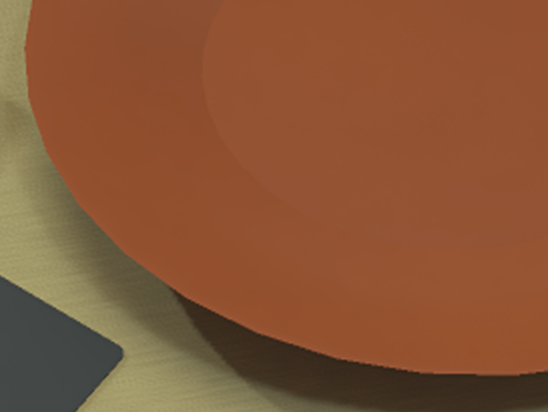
the depth at the plate at pixel (428, 71) in mm? Answer: About 514 mm.
From this vantage point, how far off is pixel (334, 141) in mm? Answer: About 494 mm.
Find the distance between pixel (43, 270) and the camera. Measure in mm. Answer: About 465 mm.
Tell me the distance from the camera to pixel (193, 31). Measure in mm. Answer: About 524 mm.
